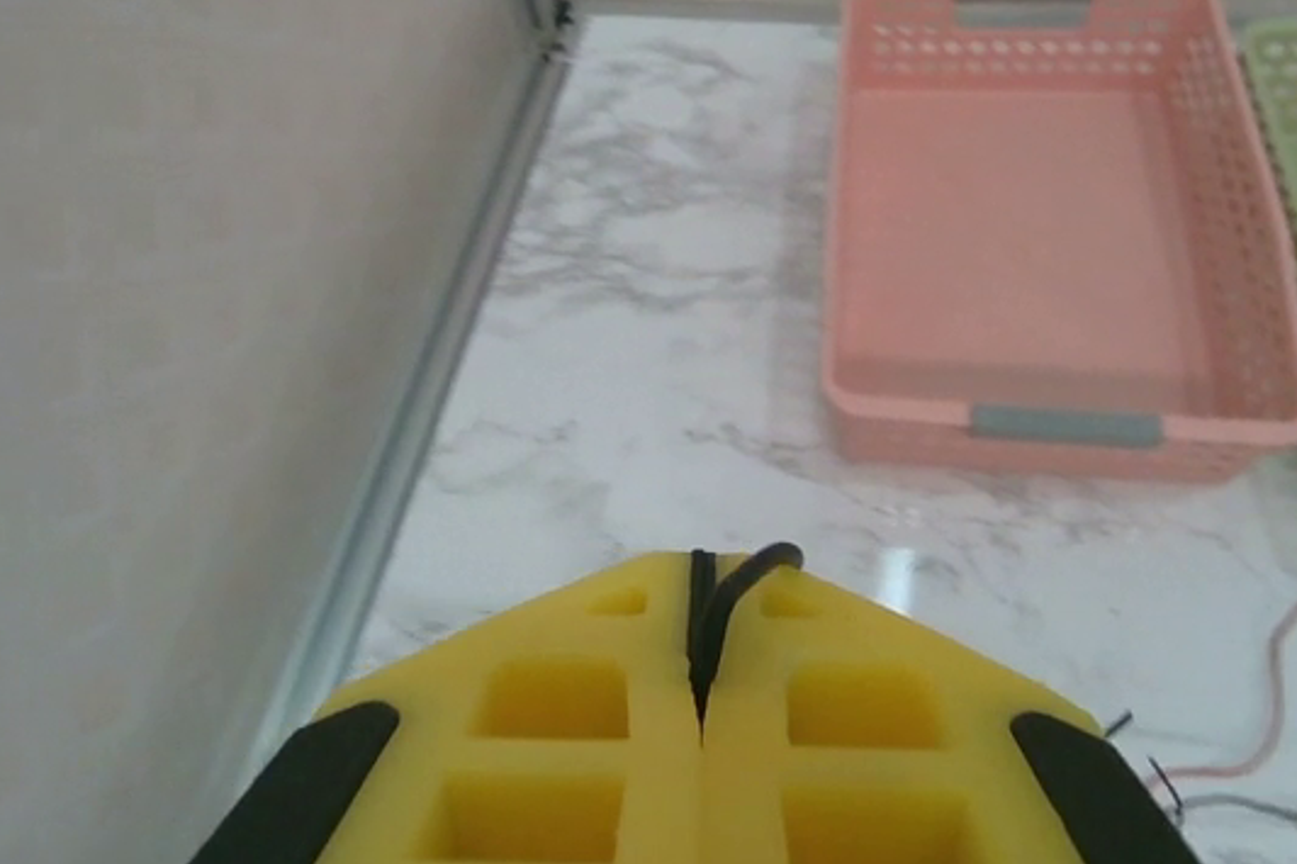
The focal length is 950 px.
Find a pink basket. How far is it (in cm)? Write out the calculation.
Location: (1059, 276)
Edges: (831, 228), (1286, 228)
Span in pixels = 1286 - 831 = 455 px
Actual span ≈ 23.2 cm
Distance from the camera = focal length · actual span / span in pixels = 950 · 23.2 / 455 = 48.4 cm
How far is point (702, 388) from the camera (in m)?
0.528
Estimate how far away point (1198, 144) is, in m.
0.531
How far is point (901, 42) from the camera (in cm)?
59.4
